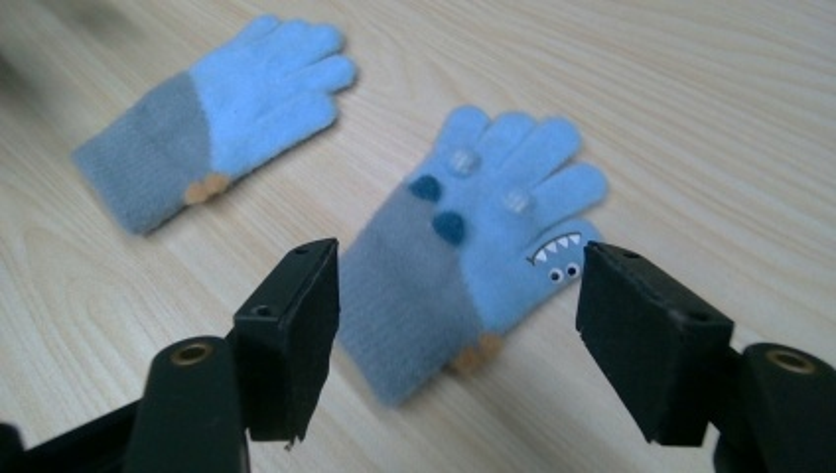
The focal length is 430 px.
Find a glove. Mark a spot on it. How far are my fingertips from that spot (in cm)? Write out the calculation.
Where the fingertips would meet: at (451, 261), depth ≈ 11.2 cm
Glove: at (239, 107), depth ≈ 20.2 cm
Forward = object depth - fingertip depth = 20.2 - 11.2 = 9.0 cm
Right of the fingertips ≈ -9.3 cm
Down from the fingertips ≈ -6.7 cm
Total distance = sqrt(forward^2 + right^2 + down^2) = sqrt(9.0^2 + (-9.3)^2 + (-6.7)^2) = 14.6 cm
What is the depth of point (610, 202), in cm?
18.0
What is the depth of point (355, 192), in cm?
19.1
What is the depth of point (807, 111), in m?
0.190
